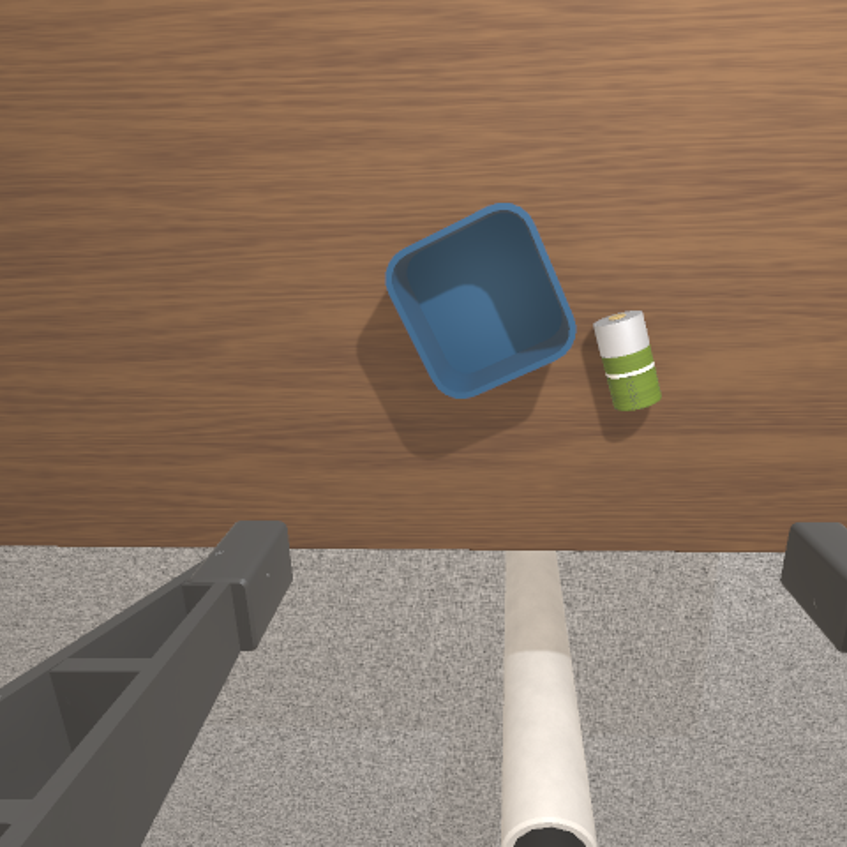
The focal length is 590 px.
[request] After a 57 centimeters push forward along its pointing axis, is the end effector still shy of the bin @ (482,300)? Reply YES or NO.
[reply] NO
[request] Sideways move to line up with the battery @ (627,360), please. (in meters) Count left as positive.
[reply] -0.086
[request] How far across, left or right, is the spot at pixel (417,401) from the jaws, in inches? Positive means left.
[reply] 2.2
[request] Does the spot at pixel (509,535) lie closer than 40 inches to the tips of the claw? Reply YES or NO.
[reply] YES
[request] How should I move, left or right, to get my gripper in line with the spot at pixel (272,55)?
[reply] left
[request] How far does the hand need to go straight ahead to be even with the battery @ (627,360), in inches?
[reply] 11.4
